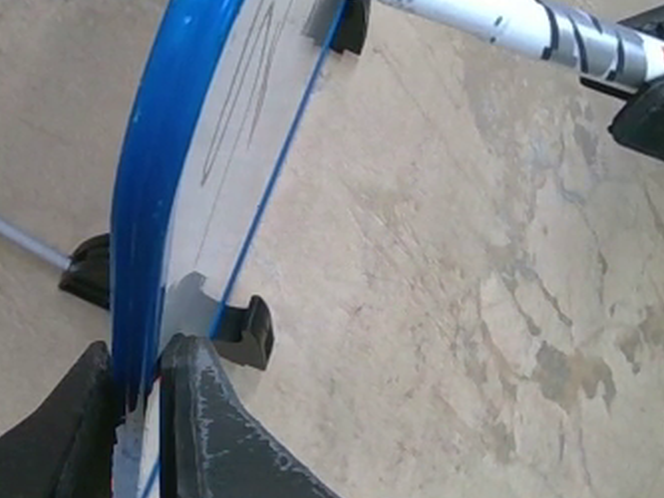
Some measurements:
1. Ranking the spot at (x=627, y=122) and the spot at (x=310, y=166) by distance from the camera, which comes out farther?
The spot at (x=310, y=166)
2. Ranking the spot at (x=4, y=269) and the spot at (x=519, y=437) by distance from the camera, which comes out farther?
The spot at (x=519, y=437)
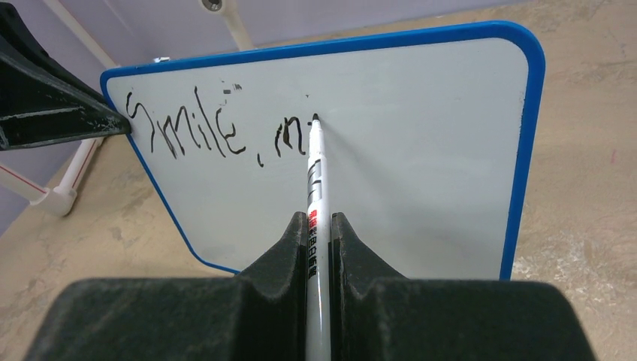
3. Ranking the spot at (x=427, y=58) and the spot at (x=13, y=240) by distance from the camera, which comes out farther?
The spot at (x=13, y=240)
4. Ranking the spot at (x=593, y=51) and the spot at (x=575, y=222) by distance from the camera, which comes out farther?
The spot at (x=593, y=51)
